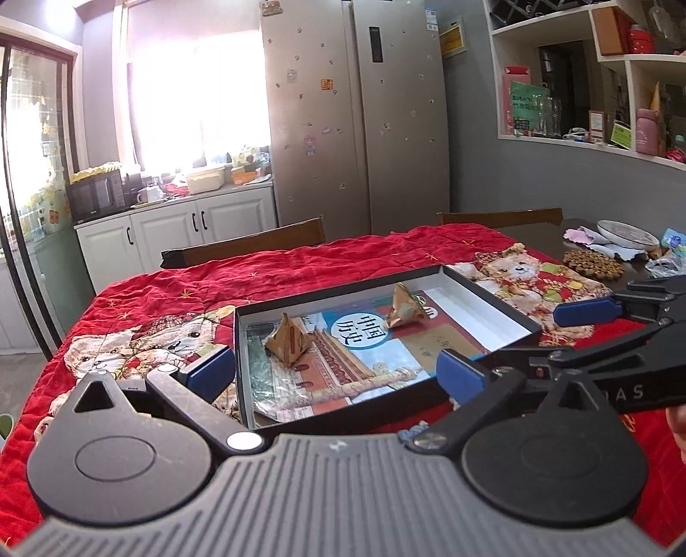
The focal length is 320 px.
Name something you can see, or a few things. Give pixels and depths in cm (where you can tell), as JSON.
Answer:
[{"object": "round beaded mat", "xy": [594, 265], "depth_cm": 52.4}, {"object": "fridge", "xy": [356, 115], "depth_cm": 138.9}, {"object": "history textbook", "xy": [364, 347], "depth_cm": 36.8}, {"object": "shallow black box", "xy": [491, 299], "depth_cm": 38.6}, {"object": "plate", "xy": [626, 233]}]

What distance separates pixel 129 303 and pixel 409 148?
1.420 metres

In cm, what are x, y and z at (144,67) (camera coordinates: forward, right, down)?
(166.1, -143.4, -150.8)

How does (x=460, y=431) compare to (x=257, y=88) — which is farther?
(x=257, y=88)

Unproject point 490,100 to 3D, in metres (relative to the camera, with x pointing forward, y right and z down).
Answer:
(1.223, 0.713, -0.813)

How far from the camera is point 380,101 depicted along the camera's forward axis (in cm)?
138.4

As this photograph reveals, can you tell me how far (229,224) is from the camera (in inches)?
70.29

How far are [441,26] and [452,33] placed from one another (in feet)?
0.400

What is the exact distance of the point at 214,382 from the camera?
0.390 feet

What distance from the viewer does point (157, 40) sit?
1.592m

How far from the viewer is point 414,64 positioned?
52.74 inches

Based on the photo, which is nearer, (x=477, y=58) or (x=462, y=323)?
(x=462, y=323)

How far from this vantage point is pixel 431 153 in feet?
5.031

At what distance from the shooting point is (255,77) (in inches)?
73.98

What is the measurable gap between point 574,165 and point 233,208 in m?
1.715

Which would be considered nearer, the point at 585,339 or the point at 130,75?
the point at 585,339

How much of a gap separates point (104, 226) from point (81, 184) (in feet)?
1.125

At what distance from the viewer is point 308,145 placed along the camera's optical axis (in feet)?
4.586
